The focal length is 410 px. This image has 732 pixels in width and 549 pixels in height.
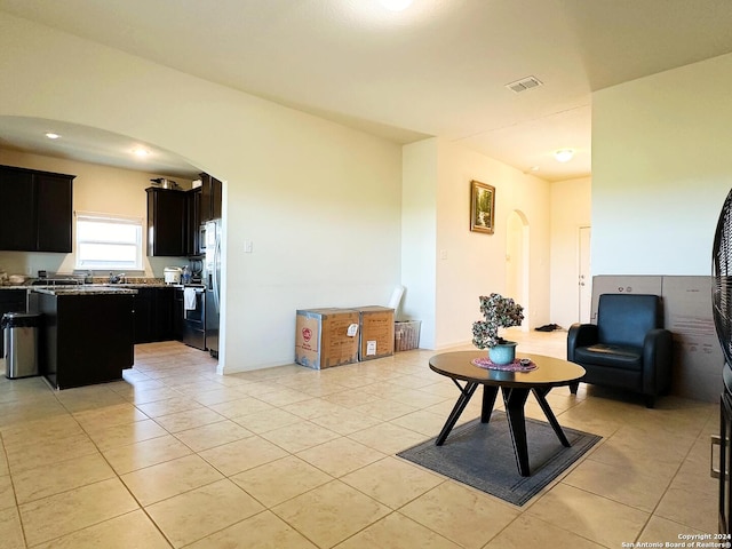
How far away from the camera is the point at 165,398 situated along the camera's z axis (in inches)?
131

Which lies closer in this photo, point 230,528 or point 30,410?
point 230,528

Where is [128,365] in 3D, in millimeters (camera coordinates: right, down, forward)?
(-2284, 875, 3932)

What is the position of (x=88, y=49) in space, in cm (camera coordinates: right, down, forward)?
(-221, -179, 325)

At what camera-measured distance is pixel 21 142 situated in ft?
16.2

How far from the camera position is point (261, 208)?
14.3 ft

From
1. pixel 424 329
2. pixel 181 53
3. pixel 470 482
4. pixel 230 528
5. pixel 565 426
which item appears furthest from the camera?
pixel 424 329

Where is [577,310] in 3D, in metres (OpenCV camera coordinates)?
(3.98, 0.68, 7.71)

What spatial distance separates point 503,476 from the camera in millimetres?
2088

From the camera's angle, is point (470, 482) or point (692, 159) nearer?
point (470, 482)

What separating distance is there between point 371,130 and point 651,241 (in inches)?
133

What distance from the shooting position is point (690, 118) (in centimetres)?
359

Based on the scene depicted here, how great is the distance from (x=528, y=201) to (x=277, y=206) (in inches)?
195

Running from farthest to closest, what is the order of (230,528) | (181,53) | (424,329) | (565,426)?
(424,329) → (181,53) → (565,426) → (230,528)

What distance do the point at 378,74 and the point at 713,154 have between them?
117 inches

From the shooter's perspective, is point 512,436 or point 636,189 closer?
point 512,436

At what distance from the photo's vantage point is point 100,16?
2920 millimetres

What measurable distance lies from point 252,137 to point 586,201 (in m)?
6.26

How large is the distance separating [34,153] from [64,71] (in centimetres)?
310

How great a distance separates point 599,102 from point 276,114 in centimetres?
334

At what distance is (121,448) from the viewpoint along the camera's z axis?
2385 millimetres

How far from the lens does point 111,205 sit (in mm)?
6215

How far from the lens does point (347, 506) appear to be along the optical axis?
1.82 meters
